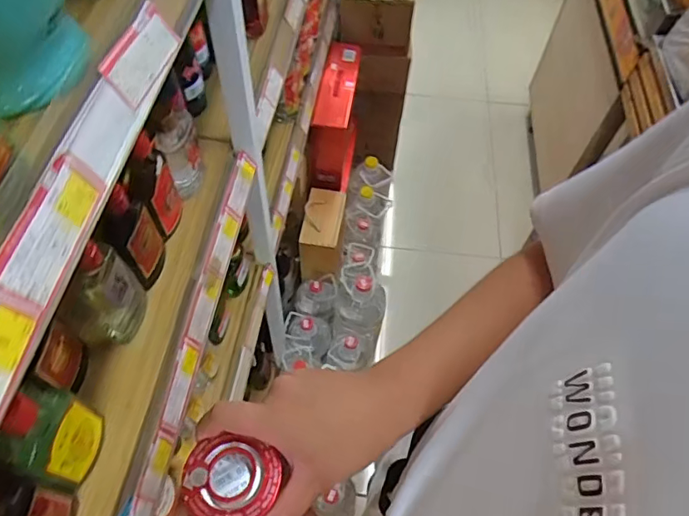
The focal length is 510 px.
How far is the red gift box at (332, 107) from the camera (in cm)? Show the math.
Opposite edges: (342, 42), (327, 189)
True size ≈ 43.1 cm
Apparent size = sqrt((342 - 327)^2 + (189 - 42)^2) = 148 px
Depth = focal length * true size / apparent size = 510 * 43.1 / 148 = 148.5 cm
